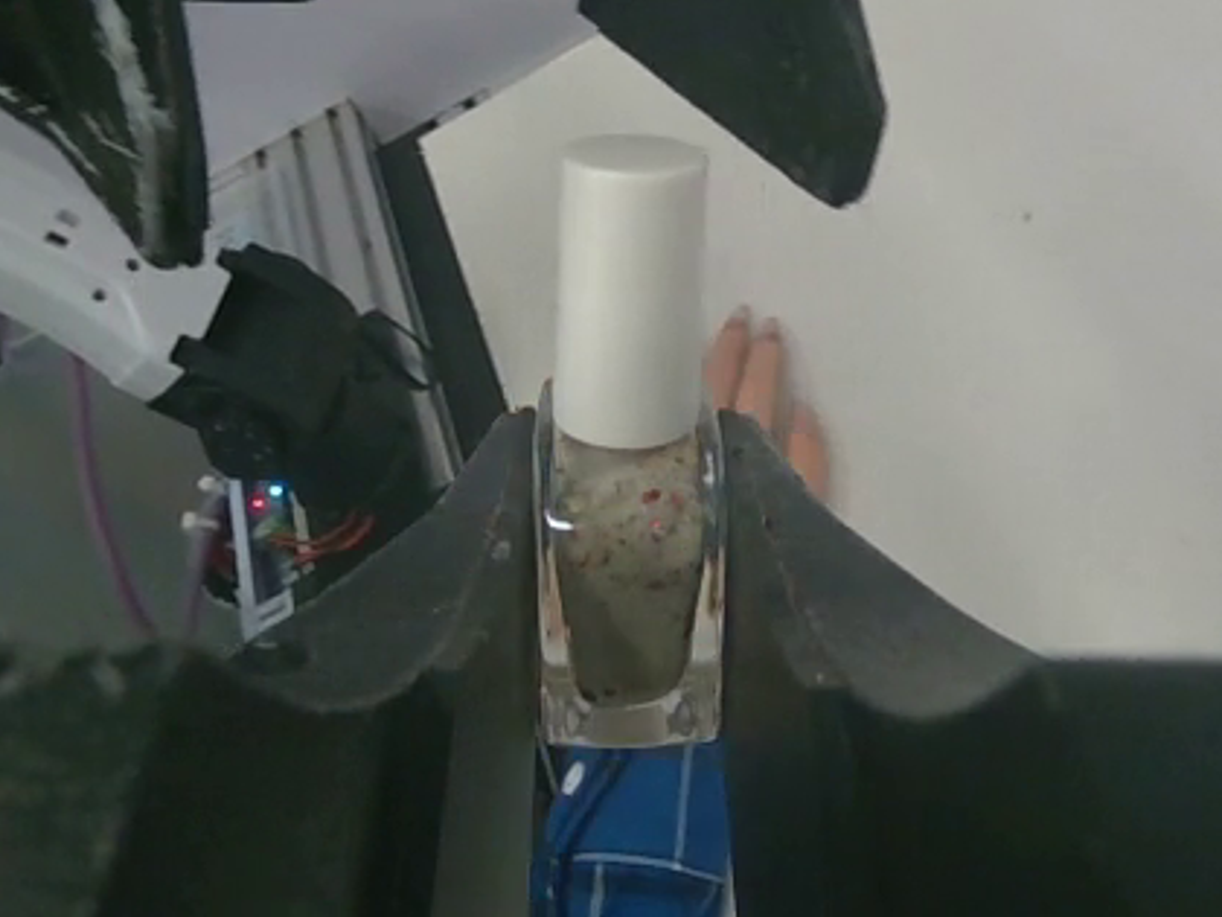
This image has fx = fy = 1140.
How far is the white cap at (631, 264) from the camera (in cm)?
12.2
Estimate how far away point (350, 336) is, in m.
0.533
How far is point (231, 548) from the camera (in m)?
0.608
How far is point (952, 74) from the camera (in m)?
0.620
